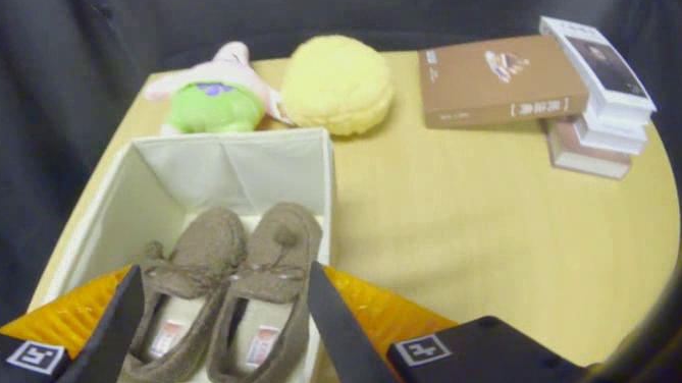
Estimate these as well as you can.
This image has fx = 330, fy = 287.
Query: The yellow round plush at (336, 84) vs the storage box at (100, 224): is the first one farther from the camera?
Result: Yes
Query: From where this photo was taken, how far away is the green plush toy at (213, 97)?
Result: 0.411 m
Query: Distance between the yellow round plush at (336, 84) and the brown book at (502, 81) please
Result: 0.264 m
